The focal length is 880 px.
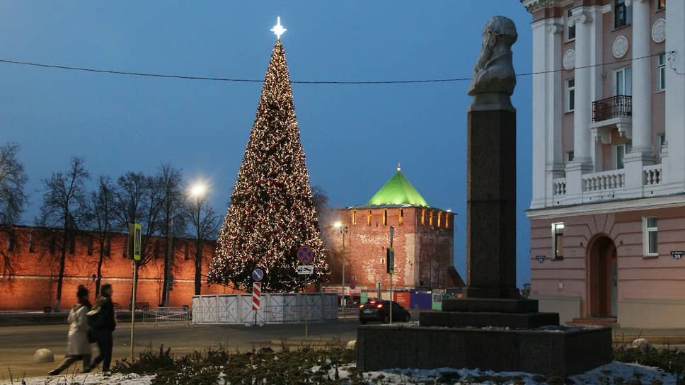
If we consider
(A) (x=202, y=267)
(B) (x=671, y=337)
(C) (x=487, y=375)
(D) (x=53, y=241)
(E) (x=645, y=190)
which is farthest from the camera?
(A) (x=202, y=267)

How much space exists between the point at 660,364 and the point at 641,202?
1952cm

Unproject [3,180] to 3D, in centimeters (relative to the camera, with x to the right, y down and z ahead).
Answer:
(-2010, -74, 5238)

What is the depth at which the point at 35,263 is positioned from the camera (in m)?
59.5

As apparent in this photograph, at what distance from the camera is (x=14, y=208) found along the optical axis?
174ft

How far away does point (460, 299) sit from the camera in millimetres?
13375

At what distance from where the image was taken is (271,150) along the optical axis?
4075 centimetres

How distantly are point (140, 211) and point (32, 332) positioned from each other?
3159cm

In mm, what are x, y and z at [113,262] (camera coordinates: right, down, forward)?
(-16797, 5166, 64750)

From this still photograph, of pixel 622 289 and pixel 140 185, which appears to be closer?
pixel 622 289

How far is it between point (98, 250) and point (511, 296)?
54939 mm

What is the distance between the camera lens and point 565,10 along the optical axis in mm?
37156

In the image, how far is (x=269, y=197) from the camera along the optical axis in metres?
40.5

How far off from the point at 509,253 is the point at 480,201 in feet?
2.99

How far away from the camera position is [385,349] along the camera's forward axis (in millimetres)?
12328

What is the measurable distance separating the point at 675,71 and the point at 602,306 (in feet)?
31.3

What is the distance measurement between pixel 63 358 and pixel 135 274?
2993mm

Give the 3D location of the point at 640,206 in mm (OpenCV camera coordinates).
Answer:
(10695, 495, 31641)

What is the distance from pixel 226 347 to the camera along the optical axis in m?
21.0

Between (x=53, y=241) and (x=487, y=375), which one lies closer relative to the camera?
(x=487, y=375)

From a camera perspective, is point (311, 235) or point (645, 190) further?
point (311, 235)

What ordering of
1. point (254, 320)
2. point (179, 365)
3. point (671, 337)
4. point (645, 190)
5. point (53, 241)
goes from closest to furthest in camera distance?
point (179, 365) < point (671, 337) < point (645, 190) < point (254, 320) < point (53, 241)

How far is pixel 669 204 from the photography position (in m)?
30.5
